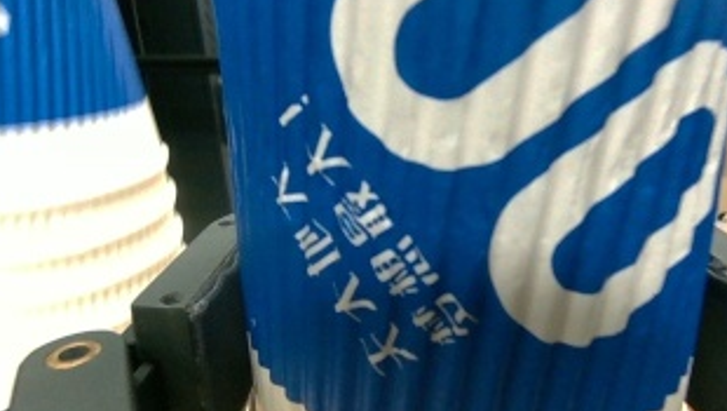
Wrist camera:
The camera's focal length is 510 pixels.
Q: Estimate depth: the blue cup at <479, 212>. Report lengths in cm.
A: It's roughly 5 cm from the lens.
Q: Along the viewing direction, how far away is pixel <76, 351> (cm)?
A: 7 cm.
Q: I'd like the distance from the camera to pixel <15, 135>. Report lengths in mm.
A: That's 163 mm.
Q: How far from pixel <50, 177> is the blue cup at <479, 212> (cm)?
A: Straight line: 16 cm.
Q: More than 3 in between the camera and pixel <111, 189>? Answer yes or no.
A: yes
